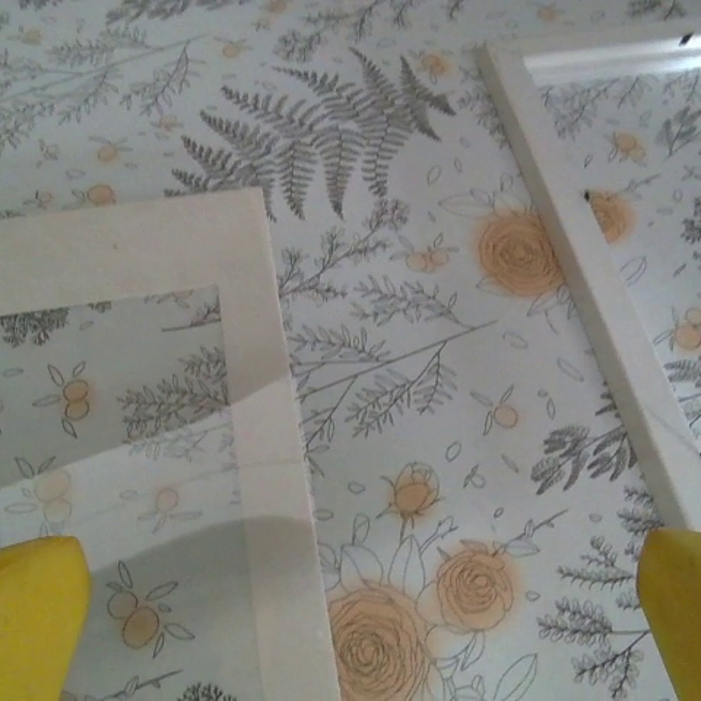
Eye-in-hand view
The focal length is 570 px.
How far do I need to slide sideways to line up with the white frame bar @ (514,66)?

Estimate: 8.1 centimetres to the right.

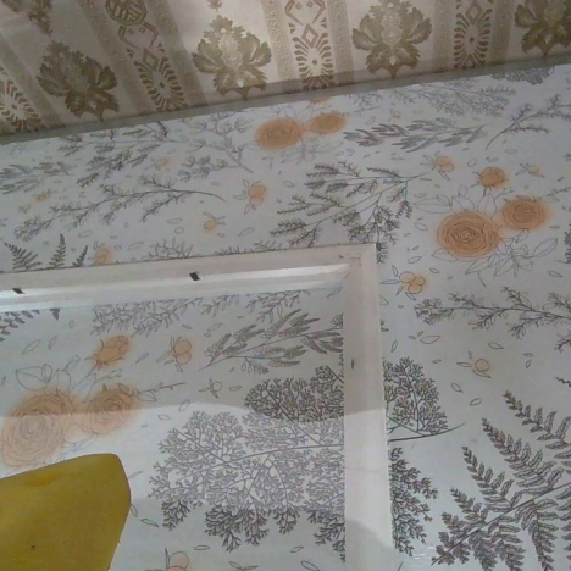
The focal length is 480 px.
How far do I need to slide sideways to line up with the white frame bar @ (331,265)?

Estimate: 1.6 centimetres to the left.

